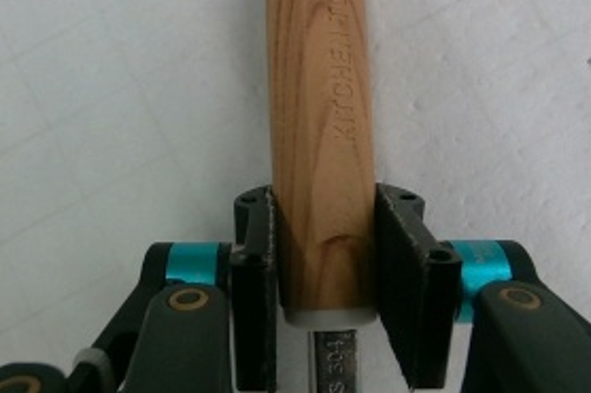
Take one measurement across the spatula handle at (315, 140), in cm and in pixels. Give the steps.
Physical size ~ 1.8 cm
Edges: (273, 142), (371, 138)
Size in pixels = sqrt((371 - 273)**2 + (142 - 138)**2) = 98 px
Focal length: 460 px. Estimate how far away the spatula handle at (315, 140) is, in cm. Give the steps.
Depth = focal length * physical size / size in pixels = 460 * 1.8 / 98 = 8.4 cm
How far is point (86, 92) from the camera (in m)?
0.113
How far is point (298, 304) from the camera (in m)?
0.082
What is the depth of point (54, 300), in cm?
11.1
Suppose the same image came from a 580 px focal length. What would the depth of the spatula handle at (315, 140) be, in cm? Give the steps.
Depth = focal length * physical size / size in pixels = 580 * 1.8 / 98 = 10.7 cm
